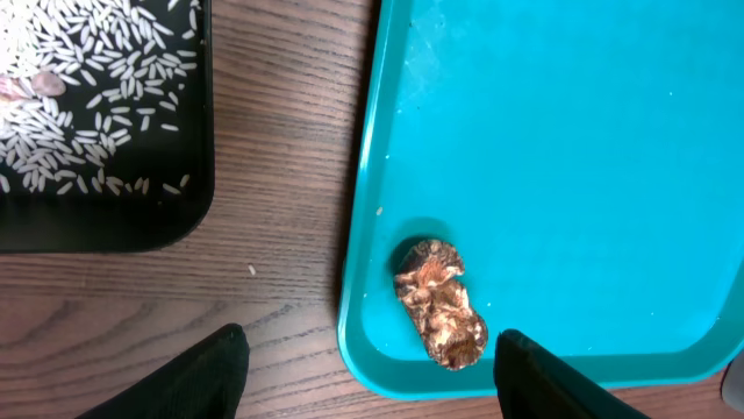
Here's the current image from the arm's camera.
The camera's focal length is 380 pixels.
What side-to-side motion aligns the claw with the teal tray at <551, 156>?
=> 9.7 cm to the right, more or less.
Project the fingertip-to-teal tray at <551, 156> vector onto the approach axis: how long is it?
=> Something like 12.5 cm.
Give the along-axis distance from the fingertip plane to the black tray at <76, 221>.
=> It's 5.5 cm.
Give the vertical distance between the gripper's pointing direction and the teal tray at <551, 156> in the hand-mounted camera view.
=> It's 1.0 cm up.
Relative to the gripper's current aim, how far over and up or down is the black tray at <76, 221>?
=> 11.2 cm to the left and 0.6 cm up, roughly.
